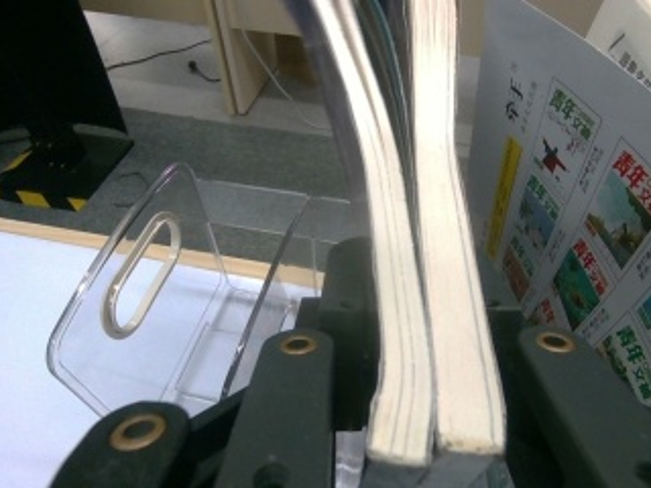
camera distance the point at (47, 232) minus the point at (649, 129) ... 35.0cm.
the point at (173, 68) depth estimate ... 192.8cm.
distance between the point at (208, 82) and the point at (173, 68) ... 19.8cm.
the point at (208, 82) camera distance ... 185.4cm.
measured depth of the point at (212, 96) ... 178.8cm.
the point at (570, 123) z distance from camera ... 13.1cm.
